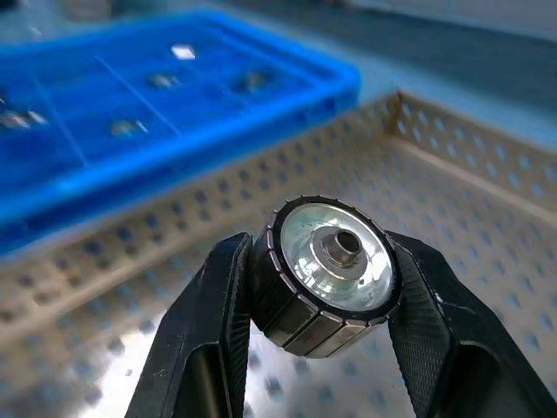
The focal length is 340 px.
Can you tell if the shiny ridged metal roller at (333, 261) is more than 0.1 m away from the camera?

no

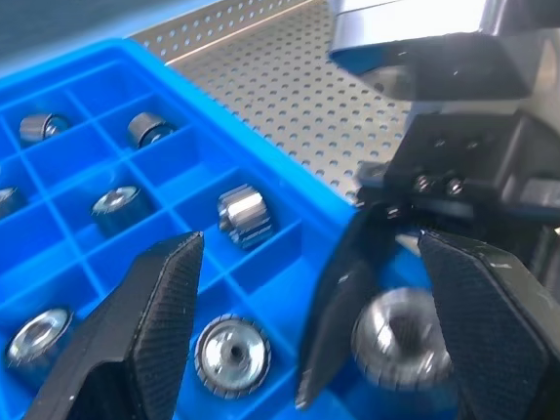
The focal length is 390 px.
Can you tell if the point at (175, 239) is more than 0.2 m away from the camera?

no

